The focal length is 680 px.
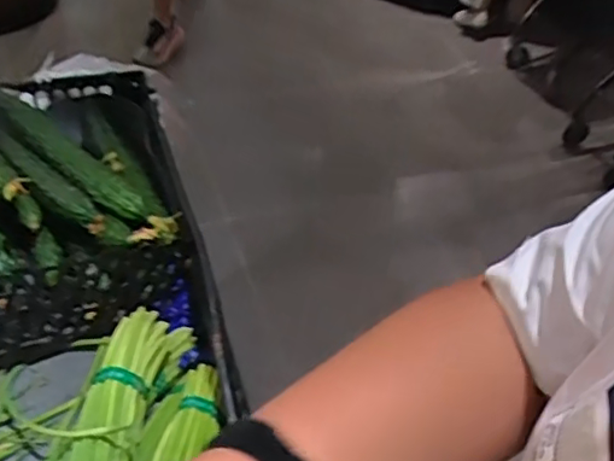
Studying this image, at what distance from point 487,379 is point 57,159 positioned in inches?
20.77

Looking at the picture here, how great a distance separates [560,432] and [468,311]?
0.290 ft

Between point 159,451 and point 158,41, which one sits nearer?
point 159,451

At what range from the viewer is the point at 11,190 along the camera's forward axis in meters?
0.595

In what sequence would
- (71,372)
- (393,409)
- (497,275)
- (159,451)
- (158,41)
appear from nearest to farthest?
1. (393,409)
2. (497,275)
3. (159,451)
4. (71,372)
5. (158,41)

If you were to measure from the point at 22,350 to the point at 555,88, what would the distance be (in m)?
2.259

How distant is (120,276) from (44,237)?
101 millimetres

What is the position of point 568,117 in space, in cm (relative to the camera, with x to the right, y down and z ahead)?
(91.6, -39.5, 238.4)

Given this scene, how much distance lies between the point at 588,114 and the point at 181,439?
2227mm

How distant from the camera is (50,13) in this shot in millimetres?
2424

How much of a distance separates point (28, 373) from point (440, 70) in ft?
6.875

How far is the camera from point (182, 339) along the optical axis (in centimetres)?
67.4

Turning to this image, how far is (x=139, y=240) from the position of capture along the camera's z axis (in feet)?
2.141

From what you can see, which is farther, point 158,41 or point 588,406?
point 158,41

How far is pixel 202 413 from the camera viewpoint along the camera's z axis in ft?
1.932

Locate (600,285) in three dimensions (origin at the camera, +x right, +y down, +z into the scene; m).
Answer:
(0.127, 0.024, 0.294)

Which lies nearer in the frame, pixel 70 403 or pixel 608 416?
pixel 608 416

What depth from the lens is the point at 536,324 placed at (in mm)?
328

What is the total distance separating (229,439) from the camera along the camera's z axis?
0.289 m

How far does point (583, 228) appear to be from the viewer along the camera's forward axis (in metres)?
0.322

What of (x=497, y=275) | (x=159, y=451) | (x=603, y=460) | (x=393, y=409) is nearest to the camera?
(x=603, y=460)

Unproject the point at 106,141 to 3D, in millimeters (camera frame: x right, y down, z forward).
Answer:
(-243, -107, 815)

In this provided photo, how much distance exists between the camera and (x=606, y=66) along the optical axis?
91.54 inches
